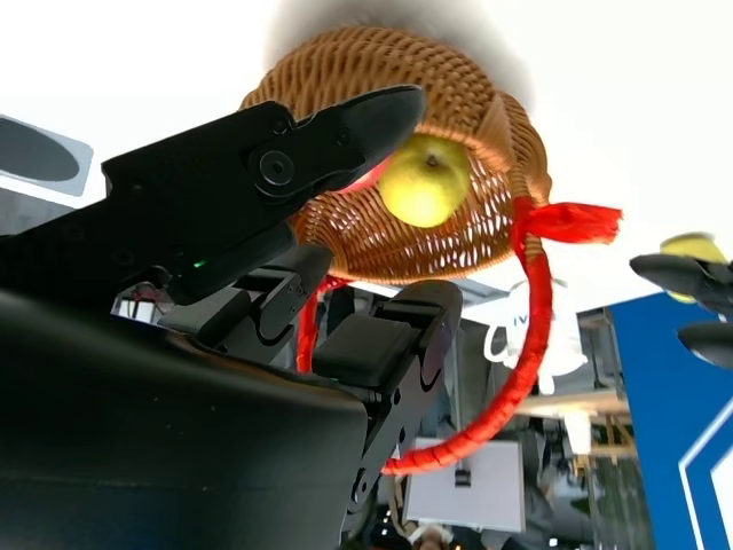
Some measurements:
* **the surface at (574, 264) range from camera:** 0.522 m
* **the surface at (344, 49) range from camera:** 0.195 m
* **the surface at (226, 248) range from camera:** 0.076 m
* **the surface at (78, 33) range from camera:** 0.236 m
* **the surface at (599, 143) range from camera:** 0.333 m
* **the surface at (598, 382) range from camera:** 1.762 m
